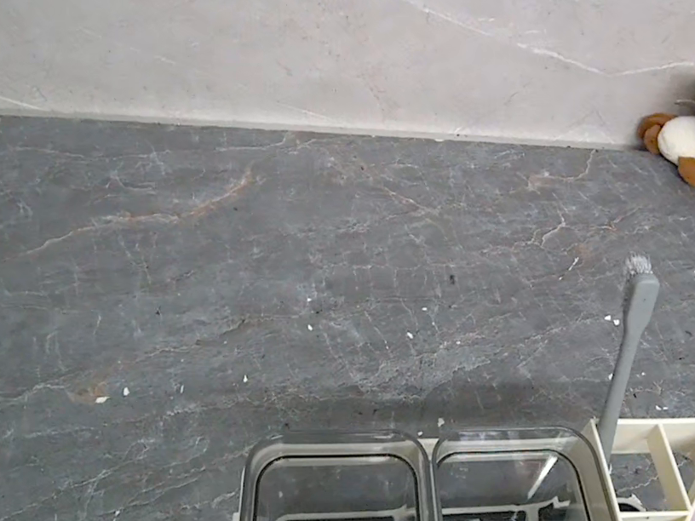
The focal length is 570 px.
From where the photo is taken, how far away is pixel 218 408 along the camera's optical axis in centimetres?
37.4

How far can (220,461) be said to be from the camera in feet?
1.15

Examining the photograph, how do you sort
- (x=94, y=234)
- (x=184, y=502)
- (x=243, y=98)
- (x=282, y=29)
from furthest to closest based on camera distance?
(x=243, y=98), (x=282, y=29), (x=94, y=234), (x=184, y=502)

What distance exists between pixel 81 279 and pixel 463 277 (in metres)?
0.28

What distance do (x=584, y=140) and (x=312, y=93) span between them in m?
0.30

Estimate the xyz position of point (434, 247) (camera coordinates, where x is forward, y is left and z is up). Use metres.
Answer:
(0.478, -0.075, 0.009)

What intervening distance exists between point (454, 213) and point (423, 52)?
0.15 m

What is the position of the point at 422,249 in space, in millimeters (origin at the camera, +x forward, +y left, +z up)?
(475, -64, 7)

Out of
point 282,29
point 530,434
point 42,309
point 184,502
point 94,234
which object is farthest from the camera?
point 282,29

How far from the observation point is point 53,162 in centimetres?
52.5

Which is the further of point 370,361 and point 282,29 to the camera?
point 282,29

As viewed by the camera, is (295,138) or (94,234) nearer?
(94,234)

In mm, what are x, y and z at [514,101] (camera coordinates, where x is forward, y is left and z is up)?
(590, -174, 149)

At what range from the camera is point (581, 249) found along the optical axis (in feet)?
1.59

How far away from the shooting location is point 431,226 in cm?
49.4

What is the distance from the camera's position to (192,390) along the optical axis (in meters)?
0.38

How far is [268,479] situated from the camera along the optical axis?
24.6cm

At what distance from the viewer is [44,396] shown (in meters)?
0.38

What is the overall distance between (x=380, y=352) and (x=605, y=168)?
1.046ft

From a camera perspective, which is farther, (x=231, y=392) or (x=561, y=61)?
(x=561, y=61)

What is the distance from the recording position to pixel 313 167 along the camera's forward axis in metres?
0.54

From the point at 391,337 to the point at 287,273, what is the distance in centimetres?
9.5

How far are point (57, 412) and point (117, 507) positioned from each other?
0.07 metres
